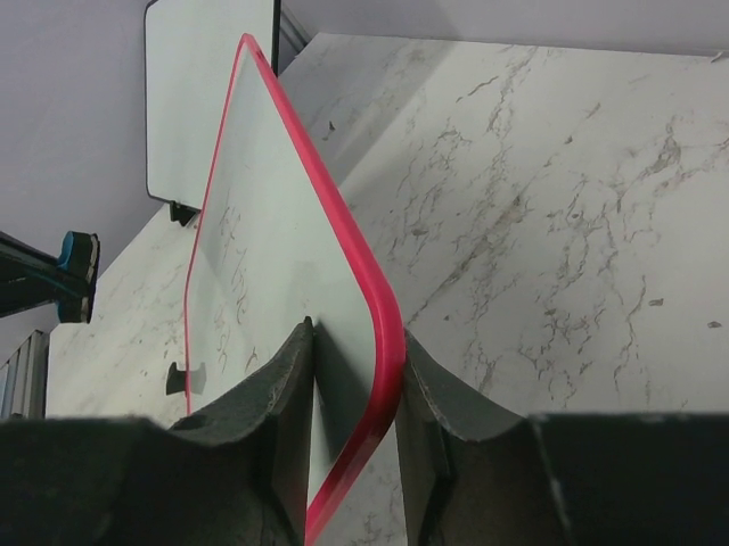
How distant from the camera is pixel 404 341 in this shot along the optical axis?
0.413 feet

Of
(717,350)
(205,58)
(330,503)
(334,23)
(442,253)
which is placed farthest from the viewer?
(334,23)

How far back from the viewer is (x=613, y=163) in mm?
302

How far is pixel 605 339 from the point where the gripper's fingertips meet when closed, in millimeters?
170

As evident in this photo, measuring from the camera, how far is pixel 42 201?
2.400ft

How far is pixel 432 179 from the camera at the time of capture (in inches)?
15.83

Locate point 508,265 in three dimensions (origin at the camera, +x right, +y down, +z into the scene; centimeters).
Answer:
(10.1, -0.6, 30.8)

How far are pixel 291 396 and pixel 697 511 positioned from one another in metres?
0.072

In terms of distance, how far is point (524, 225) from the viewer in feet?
1.043

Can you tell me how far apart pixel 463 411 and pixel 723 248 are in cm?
24.0

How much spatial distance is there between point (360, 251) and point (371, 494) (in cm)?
20.6

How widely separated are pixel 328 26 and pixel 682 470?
31.95 inches

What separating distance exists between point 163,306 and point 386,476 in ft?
1.347

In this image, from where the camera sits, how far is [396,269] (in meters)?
0.368

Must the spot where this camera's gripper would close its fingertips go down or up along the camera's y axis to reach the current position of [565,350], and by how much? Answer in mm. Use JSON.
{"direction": "down", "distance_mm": 24}

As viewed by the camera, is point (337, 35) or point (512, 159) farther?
point (337, 35)

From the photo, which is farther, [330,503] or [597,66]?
[597,66]

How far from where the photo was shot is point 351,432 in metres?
0.120

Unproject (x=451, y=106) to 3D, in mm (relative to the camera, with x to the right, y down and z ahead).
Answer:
(89, -167, 442)

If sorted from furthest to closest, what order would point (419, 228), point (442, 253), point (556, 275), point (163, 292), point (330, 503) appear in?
point (163, 292), point (419, 228), point (442, 253), point (556, 275), point (330, 503)

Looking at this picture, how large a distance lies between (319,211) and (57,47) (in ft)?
2.414

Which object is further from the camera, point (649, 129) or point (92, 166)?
point (92, 166)

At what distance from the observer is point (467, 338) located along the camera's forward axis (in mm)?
297

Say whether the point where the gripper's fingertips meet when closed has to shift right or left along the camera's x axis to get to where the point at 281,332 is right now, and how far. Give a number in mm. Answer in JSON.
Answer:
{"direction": "left", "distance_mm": 31}

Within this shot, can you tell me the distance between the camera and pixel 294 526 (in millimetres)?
89

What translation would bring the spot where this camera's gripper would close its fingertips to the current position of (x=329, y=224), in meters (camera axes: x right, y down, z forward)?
(-0.009, -0.038, 0.003)

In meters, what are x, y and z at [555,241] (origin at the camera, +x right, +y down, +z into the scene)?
(0.129, -0.022, 0.297)
